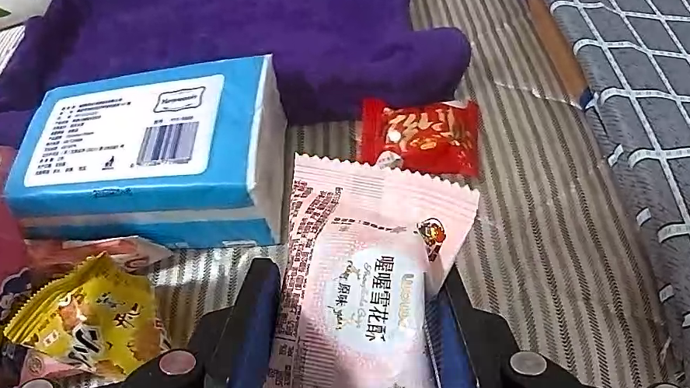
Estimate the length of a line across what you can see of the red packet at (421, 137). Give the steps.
True size ~ 6.7 cm
Opposite edges: (361, 136), (477, 138)
Apparent size = sqrt((477 - 361)**2 + (138 - 136)**2) = 116 px
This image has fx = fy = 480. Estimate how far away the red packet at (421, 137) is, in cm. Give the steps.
Distance = focal length * true size / apparent size = 480 * 6.7 / 116 = 27.7 cm
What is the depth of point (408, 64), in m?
0.269
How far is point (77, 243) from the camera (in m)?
0.225
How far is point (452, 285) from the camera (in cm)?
10.4
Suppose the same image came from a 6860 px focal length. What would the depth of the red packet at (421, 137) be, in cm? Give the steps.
Distance = focal length * true size / apparent size = 6860 * 6.7 / 116 = 396.2 cm
